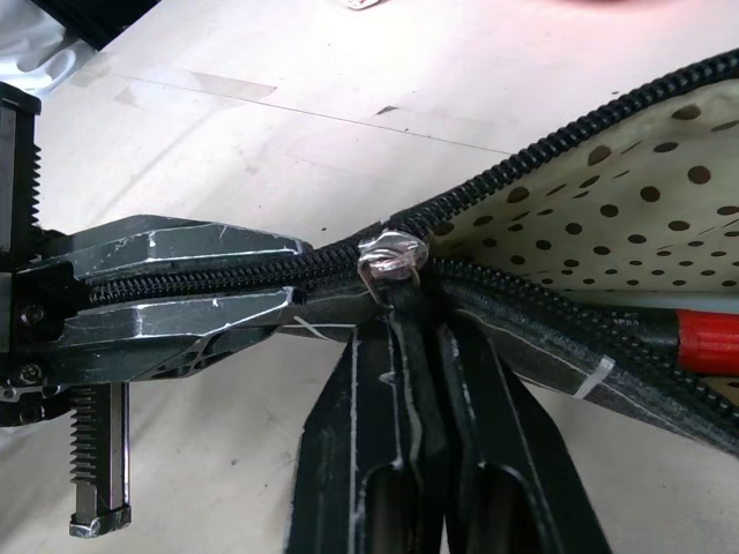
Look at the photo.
Kindly provide the distance between the slider at pixel (390, 251) and point (202, 528).
A) 16.0 cm B) 7.6 cm
A
Check: point (113, 431) nearer than 9.7 cm to camera?
A) No B) Yes
A
What distance separates the red marker at pixel (707, 343) from the camera?
A) 34.0 cm B) 60.5 cm C) 10.7 cm D) 19.1 cm
C
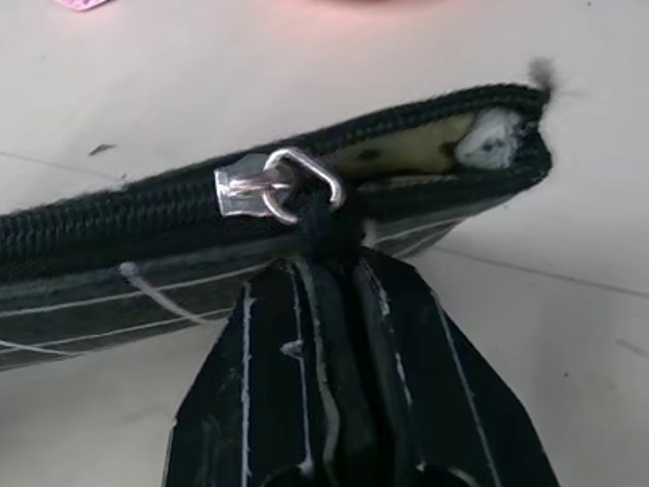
Kindly provide the distance between point (329, 10) and point (358, 196).
A) 55.1 cm B) 120.6 cm C) 25.1 cm
C
Check: point (188, 457) nearer than 9 cm to camera?
A) Yes B) No
A
What distance separates the metal zipper slider at pixel (280, 183) from the camera?
A) 3.8 cm B) 8.3 cm
B
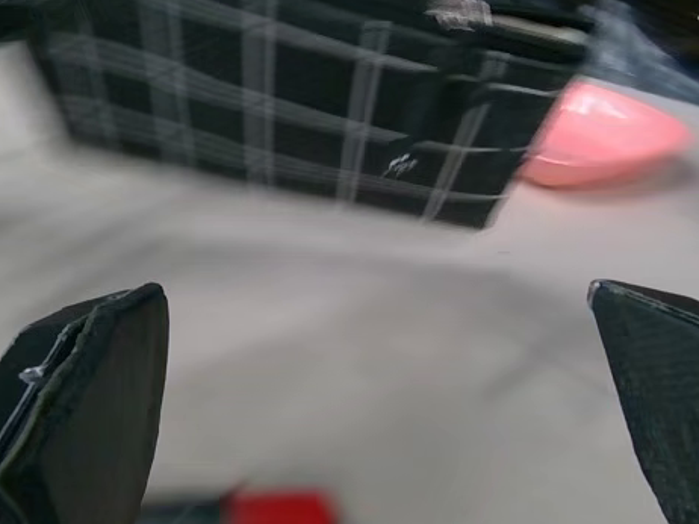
Kindly provide the distance between the marker at pixel (241, 523) and point (310, 100).
A) 105.6 cm B) 14.2 cm C) 54.1 cm D) 27.7 cm
B
Check: the pouch at pixel (271, 82) nearer than 11 cm to camera?
A) No B) Yes
A
What distance separates the marker at pixel (241, 523) from the camera?
A) 7.0 cm B) 18.3 cm C) 11.3 cm D) 29.5 cm
B
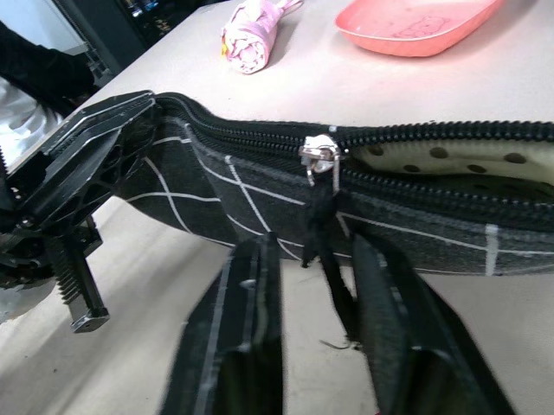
Kindly provide the distance between point (119, 175) and the zipper slider at pixel (319, 156).
A) 5.3 cm B) 1.5 cm C) 9.9 cm D) 2.8 cm
C
Check: the zipper slider at pixel (319, 156) nearer than 5 cm to camera?
A) No B) Yes
A
What distance separates point (119, 175) from the camera?
A) 28.7 cm B) 14.7 cm C) 7.6 cm
B
